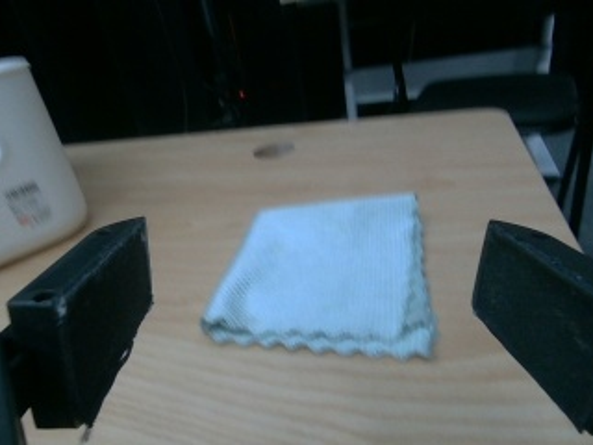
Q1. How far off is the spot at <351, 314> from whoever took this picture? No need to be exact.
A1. I'd estimate 216 mm.

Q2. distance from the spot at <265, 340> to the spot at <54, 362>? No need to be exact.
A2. Straight line: 158 mm.

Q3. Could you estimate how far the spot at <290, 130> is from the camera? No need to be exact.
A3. It's about 526 mm away.

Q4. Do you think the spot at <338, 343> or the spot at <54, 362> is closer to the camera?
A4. Closer: the spot at <54, 362>

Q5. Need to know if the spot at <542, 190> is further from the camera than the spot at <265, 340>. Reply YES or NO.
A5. YES

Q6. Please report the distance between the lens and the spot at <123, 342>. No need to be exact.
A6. That's 80 mm.

